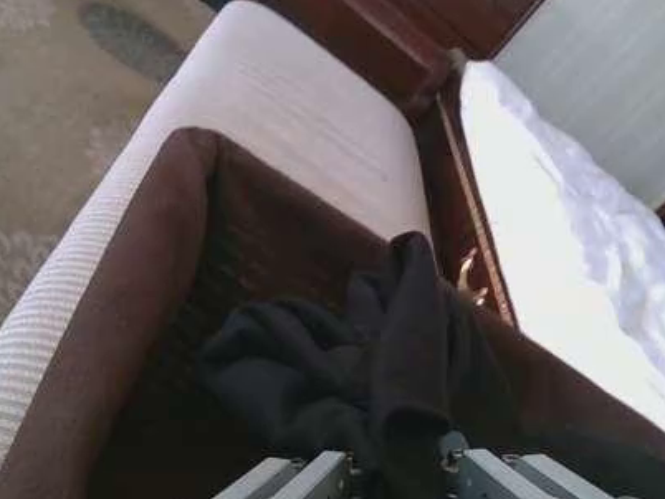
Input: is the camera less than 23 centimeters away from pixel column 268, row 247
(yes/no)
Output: no
